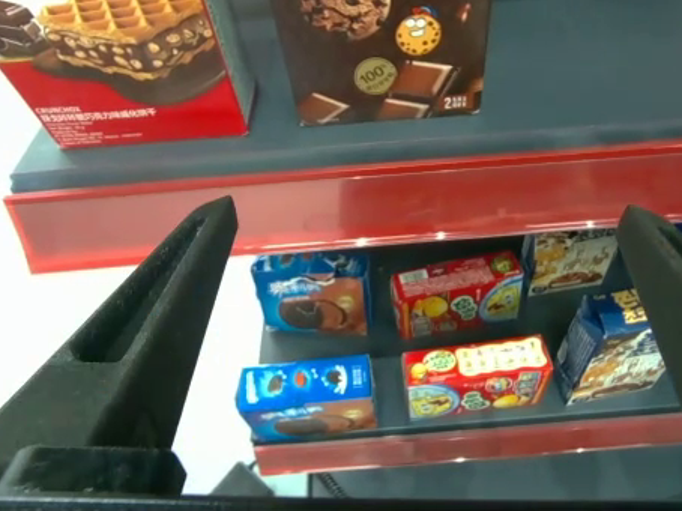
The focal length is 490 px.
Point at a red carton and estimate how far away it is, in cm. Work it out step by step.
Location: (452, 295)
Opposite edges: (393, 306), (522, 283)
Apparent size = √((522 − 393)² + (306 − 283)²) = 131 px
Physical size ≈ 14.1 cm
Depth = focal length × physical size / apparent size = 490 × 14.1 / 131 = 52.7 cm
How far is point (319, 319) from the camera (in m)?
0.56
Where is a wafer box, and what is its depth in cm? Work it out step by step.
Location: (382, 29)
Opposite edges: (284, 48), (485, 48)
Apparent size = 485 − 284 = 201 px
Physical size ≈ 8.0 cm
Depth = focal length × physical size / apparent size = 490 × 8.0 / 201 = 19.5 cm
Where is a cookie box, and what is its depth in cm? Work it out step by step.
Location: (493, 374)
Opposite edges: (407, 386), (551, 368)
Apparent size = √((551 − 407)² + (386 − 368)²) = 145 px
Physical size ≈ 13.5 cm
Depth = focal length × physical size / apparent size = 490 × 13.5 / 145 = 45.6 cm
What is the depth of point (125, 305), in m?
0.09
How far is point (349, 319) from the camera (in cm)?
55.7
